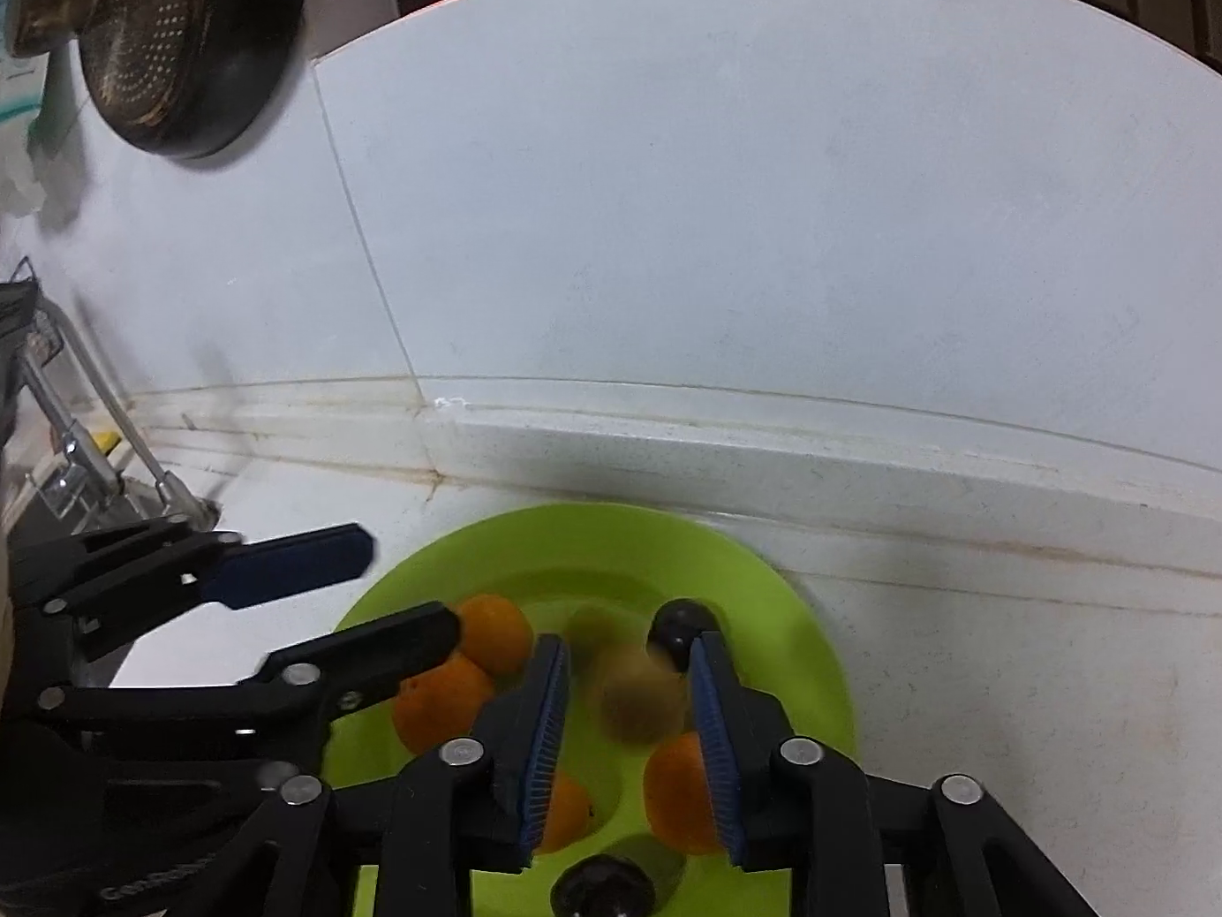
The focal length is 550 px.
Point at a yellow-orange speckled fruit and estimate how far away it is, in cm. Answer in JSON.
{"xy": [496, 634], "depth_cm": 19.9}
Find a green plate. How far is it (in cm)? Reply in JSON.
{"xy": [560, 558], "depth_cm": 24.1}
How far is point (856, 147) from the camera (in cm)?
14.2
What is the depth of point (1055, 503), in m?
0.196
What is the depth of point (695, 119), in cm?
15.2
